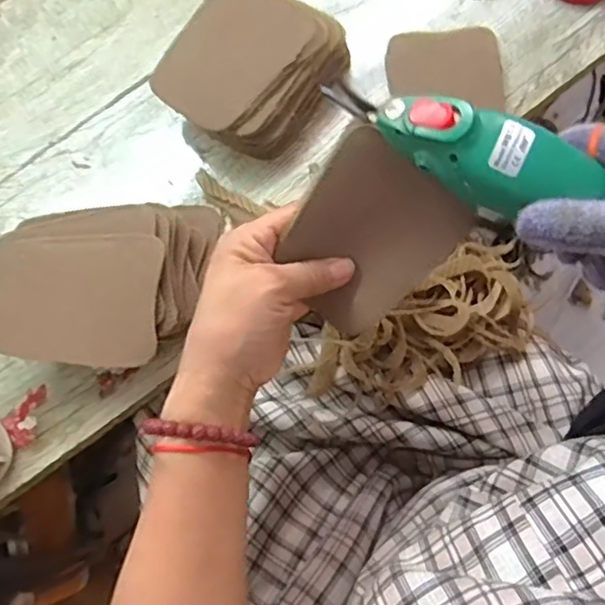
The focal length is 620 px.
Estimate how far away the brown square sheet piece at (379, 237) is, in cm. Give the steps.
Opposite edges: (428, 175), (315, 312)
True size ≈ 10.5 cm
Size in the image = √((428 - 315)² + (312 - 175)²) = 178 px
Depth = focal length · true size / size in the image = 620 · 10.5 / 178 = 36.6 cm
